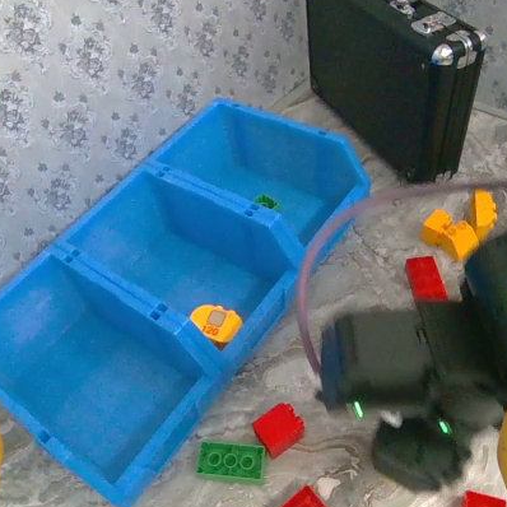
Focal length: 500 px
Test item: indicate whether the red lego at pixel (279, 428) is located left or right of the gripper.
right
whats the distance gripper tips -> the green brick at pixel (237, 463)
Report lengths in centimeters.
41.4
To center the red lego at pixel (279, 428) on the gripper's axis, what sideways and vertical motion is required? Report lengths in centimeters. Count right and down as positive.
3.4, 28.8
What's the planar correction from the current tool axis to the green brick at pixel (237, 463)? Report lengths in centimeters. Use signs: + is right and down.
-0.6, 31.3
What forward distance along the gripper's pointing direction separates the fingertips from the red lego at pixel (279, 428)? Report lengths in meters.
0.289
